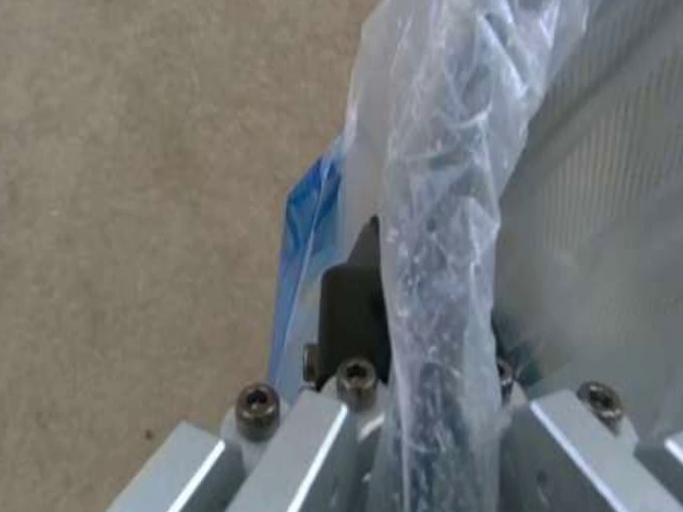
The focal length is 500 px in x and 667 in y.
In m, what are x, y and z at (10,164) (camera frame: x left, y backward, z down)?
(0.257, -0.385, -0.053)

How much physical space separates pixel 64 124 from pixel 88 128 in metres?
0.019

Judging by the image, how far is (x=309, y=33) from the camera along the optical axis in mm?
490

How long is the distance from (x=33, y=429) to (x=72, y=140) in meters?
0.172

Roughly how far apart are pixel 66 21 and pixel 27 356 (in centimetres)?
22.0

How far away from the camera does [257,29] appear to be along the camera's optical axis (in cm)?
47.6

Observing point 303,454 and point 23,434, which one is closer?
point 303,454

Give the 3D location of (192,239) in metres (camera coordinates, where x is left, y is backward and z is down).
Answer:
(0.121, -0.406, -0.010)

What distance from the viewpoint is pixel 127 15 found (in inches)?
17.49

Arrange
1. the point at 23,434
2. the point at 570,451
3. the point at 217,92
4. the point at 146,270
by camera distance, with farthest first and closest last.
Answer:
1. the point at 217,92
2. the point at 146,270
3. the point at 23,434
4. the point at 570,451

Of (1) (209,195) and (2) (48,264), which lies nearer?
(2) (48,264)

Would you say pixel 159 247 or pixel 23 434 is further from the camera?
pixel 159 247

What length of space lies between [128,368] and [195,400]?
5.2 cm

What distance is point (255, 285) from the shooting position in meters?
0.410

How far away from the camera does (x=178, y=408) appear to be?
370 millimetres

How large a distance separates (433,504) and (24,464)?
1.133 feet

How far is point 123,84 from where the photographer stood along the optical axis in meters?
0.426

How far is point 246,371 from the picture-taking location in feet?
1.278

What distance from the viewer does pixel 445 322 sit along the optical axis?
0.095 metres

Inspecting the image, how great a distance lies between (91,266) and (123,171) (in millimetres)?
64

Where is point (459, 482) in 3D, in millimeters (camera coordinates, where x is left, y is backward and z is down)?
(-22, -92, 32)

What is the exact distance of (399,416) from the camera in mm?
95

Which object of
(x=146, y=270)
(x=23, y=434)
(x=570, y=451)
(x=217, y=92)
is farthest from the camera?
(x=217, y=92)
